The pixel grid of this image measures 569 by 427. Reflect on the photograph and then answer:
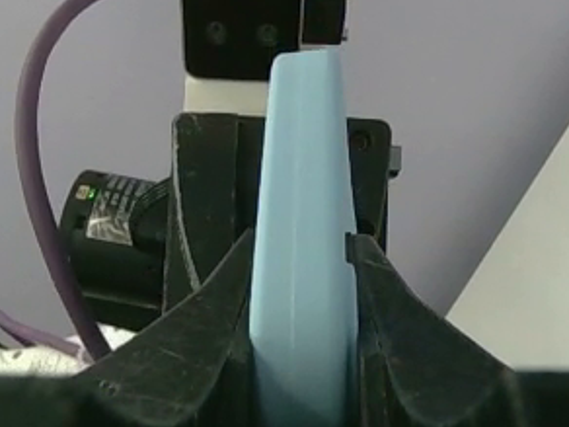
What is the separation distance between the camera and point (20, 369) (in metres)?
0.464

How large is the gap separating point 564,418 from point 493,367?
51 millimetres

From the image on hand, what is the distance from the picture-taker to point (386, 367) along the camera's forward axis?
8.2cm

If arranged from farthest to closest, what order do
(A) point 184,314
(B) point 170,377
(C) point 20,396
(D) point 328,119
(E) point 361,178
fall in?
(E) point 361,178 > (D) point 328,119 > (A) point 184,314 > (B) point 170,377 > (C) point 20,396

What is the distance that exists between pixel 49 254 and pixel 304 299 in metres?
0.243

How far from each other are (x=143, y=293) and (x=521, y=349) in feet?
1.527

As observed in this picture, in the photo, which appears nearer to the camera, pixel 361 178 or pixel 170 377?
pixel 170 377

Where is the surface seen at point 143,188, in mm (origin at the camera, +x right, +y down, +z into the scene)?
(-63, -12, 347)

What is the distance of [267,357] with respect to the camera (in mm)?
96

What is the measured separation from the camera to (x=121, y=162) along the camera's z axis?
0.756m

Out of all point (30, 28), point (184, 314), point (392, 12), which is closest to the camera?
point (184, 314)

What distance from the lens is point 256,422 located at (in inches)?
3.62

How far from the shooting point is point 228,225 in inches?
9.18

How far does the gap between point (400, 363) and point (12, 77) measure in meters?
0.697

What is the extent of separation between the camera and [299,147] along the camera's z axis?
0.124m

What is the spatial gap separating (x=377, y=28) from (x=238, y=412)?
28.59 inches

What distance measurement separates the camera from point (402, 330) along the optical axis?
9.5 centimetres

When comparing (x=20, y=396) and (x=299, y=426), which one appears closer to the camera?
(x=20, y=396)

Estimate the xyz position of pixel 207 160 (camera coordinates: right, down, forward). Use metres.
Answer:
(-0.024, -0.017, 0.247)

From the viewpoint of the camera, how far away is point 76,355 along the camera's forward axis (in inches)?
17.74

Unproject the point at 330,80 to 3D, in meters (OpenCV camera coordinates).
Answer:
(0.008, -0.024, 0.138)

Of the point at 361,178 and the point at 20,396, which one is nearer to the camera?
the point at 20,396

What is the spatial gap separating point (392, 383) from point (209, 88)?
0.722 feet
